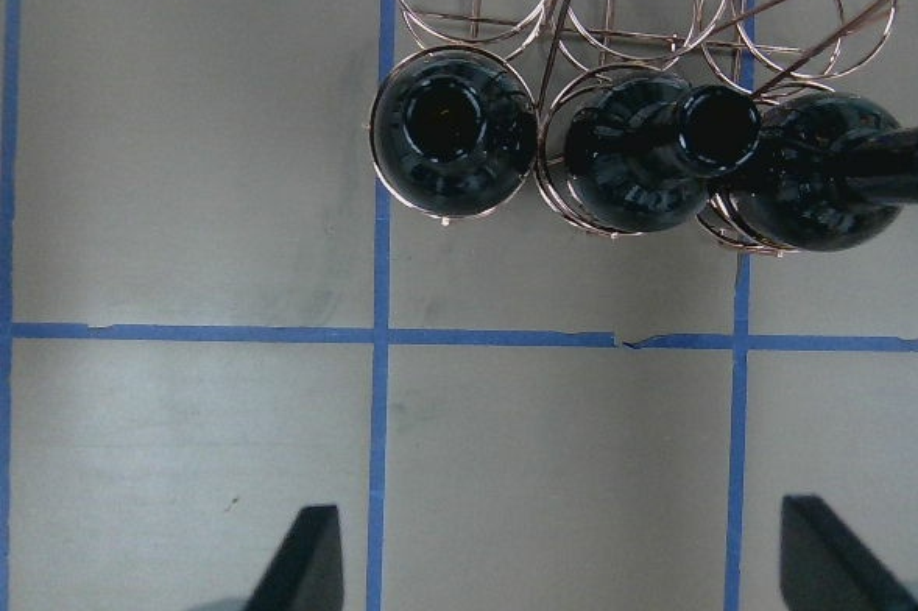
Which way should the end effector shift to line up with the bottle at pixel x=469, y=97, left or right? left
gripper pushed 2 inches where it points... still short of the bottle at pixel x=469, y=97? True or false? true
